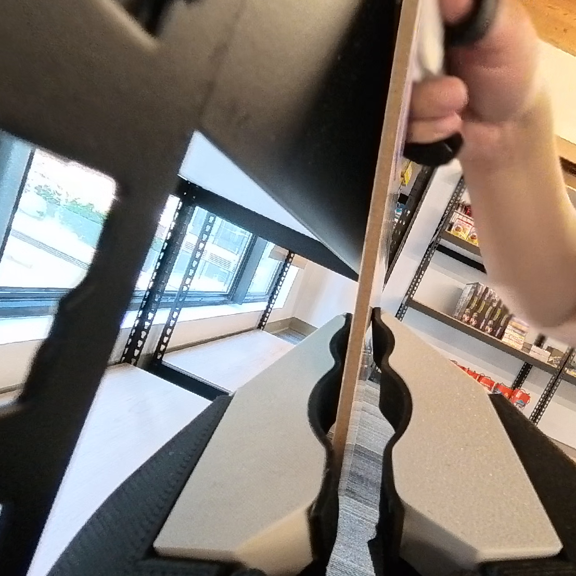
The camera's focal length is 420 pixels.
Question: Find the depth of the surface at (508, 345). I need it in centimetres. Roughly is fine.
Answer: 268 centimetres.

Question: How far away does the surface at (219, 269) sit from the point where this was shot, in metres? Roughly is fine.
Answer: 2.21 metres.

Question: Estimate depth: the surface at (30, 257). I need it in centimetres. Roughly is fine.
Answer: 109 centimetres.

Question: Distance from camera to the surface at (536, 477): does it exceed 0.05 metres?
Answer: Yep.

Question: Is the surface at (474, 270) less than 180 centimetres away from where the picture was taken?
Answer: Nope.

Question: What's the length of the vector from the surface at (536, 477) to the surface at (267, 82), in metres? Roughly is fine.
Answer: 0.09 metres.

